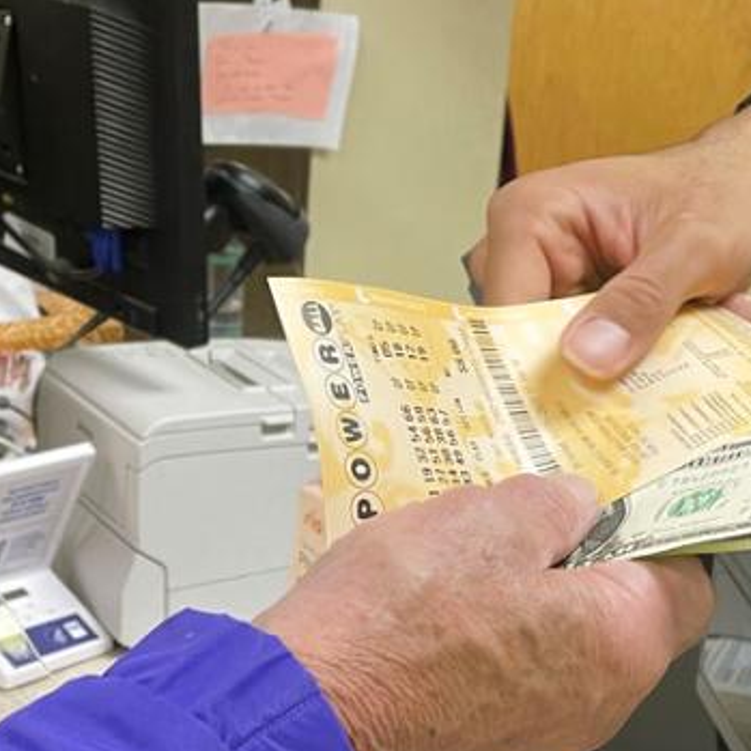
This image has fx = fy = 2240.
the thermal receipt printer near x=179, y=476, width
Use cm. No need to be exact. 18 centimetres.
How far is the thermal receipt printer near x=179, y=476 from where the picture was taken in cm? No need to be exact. 146 centimetres.
